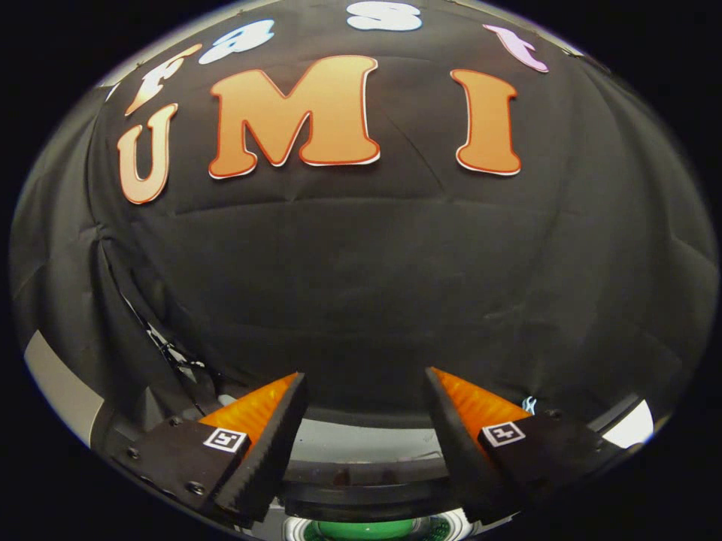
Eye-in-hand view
Q: Can you see whether the surface at (310, 345) or the surface at (184, 202) is farther from the camera?
A: the surface at (310, 345)
Q: closest to cam between the washing machine @ (364, 458) and the surface at (558, 239)?
A: the surface at (558, 239)
Q: The surface at (407, 303) from the surface at (310, 345), distance?
A: roughly 13.3 inches
Q: How long would a straight line from the washing machine @ (364, 458) to the surface at (558, 239) be?
A: roughly 46.8 inches
Q: Depth comparison between the surface at (525, 168) and the surface at (307, 358): which is farther?
A: the surface at (307, 358)
Q: Report the depth value at the surface at (407, 303).
A: roughly 23.8 inches
Q: What distance is the surface at (529, 352) from the camera at?
A: roughly 26.5 inches
